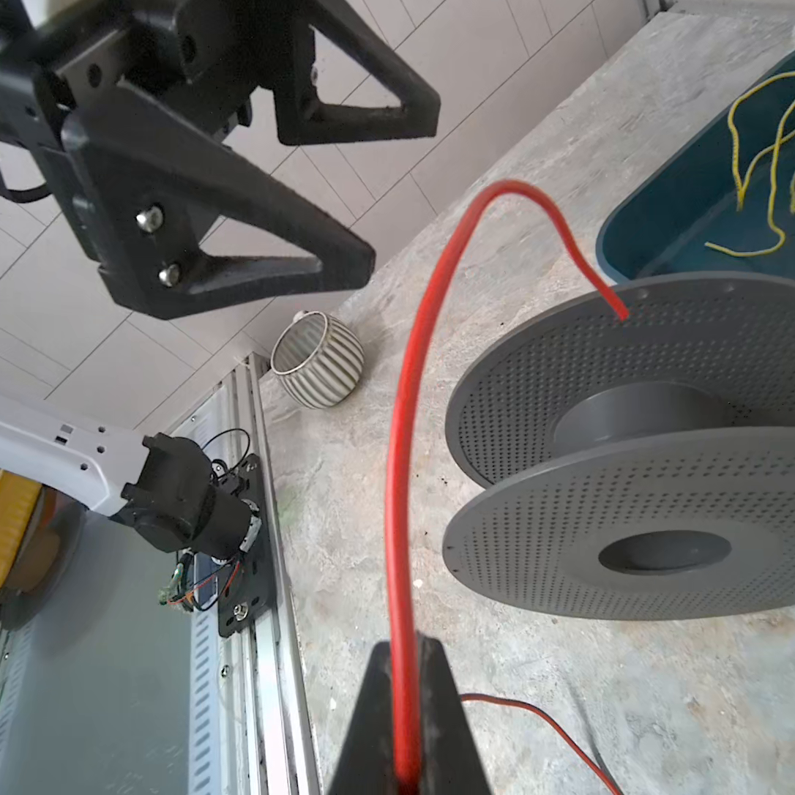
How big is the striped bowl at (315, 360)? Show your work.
True size: about 9.3 cm
Edge pixels: (292, 396), (344, 325)
Size in pixels = sqrt((344 - 292)^2 + (396 - 325)^2) = 88 px
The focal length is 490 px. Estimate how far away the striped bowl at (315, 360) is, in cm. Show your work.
Depth = focal length * true size / size in pixels = 490 * 9.3 / 88 = 51.8 cm
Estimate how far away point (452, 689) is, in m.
0.079
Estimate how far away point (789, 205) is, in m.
0.376
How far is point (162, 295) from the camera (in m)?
0.158
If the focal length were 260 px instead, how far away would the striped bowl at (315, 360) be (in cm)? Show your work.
Depth = focal length * true size / size in pixels = 260 * 9.3 / 88 = 27.5 cm
